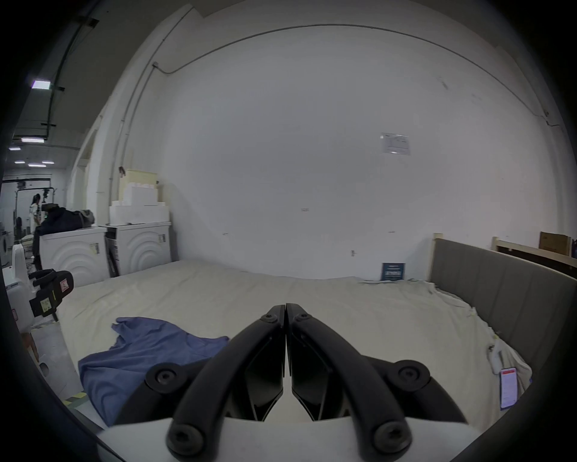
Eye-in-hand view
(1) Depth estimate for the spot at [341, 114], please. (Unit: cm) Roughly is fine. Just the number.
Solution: 103
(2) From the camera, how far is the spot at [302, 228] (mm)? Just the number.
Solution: 1169
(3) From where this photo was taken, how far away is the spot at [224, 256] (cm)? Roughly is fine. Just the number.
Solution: 134
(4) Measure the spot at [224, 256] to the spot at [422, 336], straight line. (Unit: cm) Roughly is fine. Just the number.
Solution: 138
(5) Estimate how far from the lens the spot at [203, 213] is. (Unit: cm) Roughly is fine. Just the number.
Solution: 137
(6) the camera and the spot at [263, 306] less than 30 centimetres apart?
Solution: no
